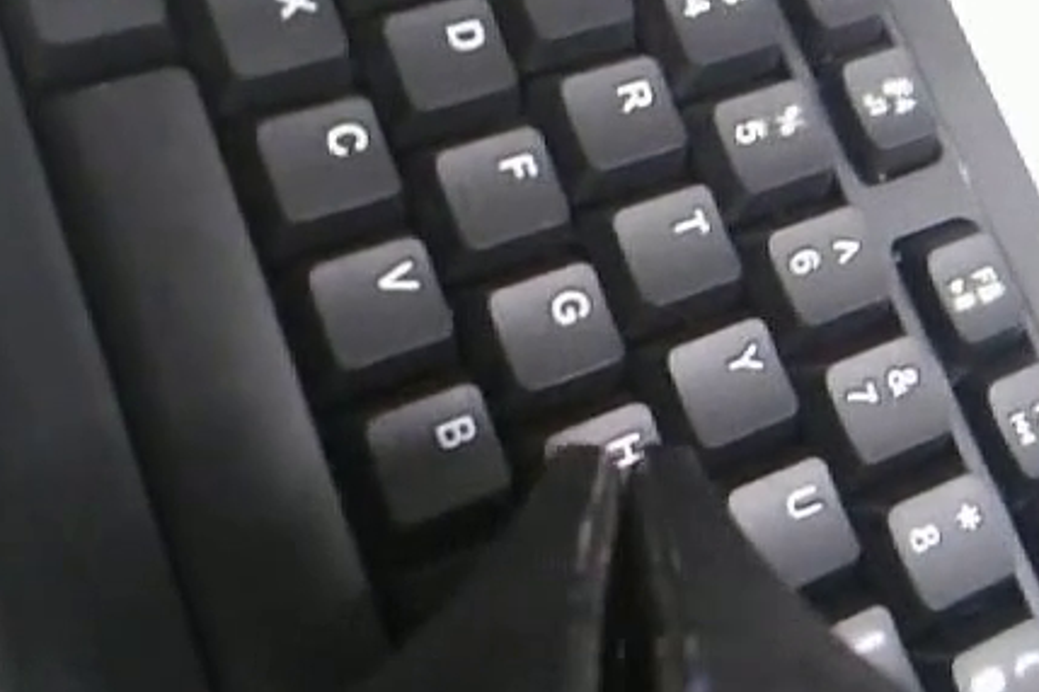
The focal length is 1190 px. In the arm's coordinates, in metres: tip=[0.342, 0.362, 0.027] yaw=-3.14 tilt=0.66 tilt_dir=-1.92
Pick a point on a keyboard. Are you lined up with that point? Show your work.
Keyboard: at (366, 122)
Spot straight below the gripper: (566, 590)
Offset right in the image: about -0.027 m
Offset up in the image: about 0.055 m
Image right, in the arm's axes = (cos(yaw), sin(yaw)) = (cos(-3.14), sin(-3.14)) = (-1.000, -0.002)
Image up, in the arm's axes = (-sin(yaw), cos(yaw)) = (0.002, -1.000)
Move = offset right * image right + offset up * image up = -0.027 * (-1.000, -0.002) + 0.055 * (0.002, -1.000) = (0.027, -0.055) m
Goal = tip + move = (0.342, 0.362) + (0.027, -0.055) = (0.369, 0.307) m
Distance to move = sqrt(0.027^2 + (-0.055)^2) = 0.061 m
Lined up (within 0.02 m)? 0.061 >= 0.02, so no
